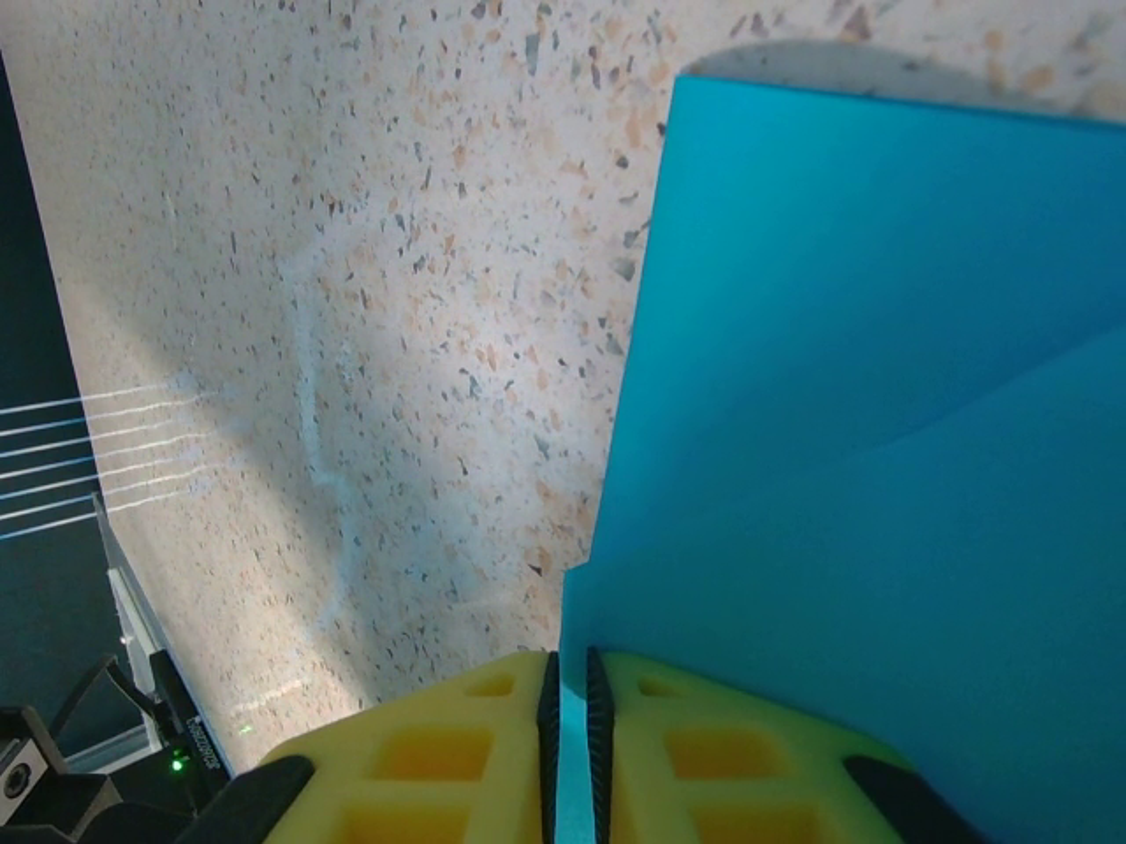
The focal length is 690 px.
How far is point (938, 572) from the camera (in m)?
0.06
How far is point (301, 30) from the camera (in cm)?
12.3
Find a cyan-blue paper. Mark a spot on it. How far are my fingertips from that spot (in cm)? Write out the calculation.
Where the fingertips would meet: pixel (575, 684), depth ≈ 9.3 cm
Cyan-blue paper: pixel (862, 517), depth ≈ 5.9 cm
Ahead = object depth − fingertip depth = 5.9 − 9.3 = -3.4 cm
Right of the fingertips ≈ 2.4 cm
Down from the fingertips ≈ -2.7 cm
Straight-line distance = √(ahead² + right² + down²) = √((-3.4)² + 2.4² + (-2.7)²) = 5.0 cm
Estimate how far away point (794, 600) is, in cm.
6.6
